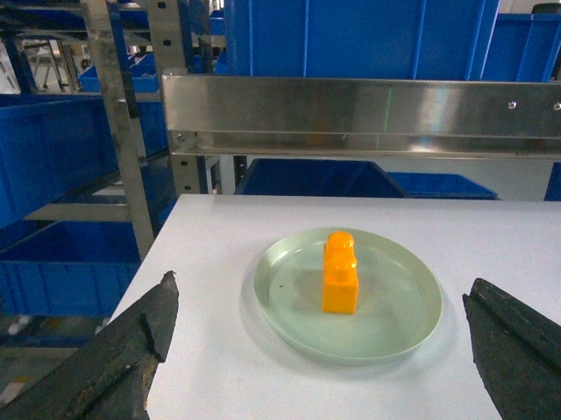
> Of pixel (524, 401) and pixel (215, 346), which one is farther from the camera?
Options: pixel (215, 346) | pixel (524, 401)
pixel (215, 346)
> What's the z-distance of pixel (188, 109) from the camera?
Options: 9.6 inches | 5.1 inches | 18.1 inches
18.1 inches
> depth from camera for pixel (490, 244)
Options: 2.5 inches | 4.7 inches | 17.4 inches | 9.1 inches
17.4 inches
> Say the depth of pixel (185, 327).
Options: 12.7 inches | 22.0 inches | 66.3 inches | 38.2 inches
12.7 inches
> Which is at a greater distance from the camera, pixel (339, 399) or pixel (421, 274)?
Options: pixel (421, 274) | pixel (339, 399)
pixel (421, 274)
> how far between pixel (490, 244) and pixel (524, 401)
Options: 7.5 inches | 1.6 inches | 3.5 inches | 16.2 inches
16.2 inches
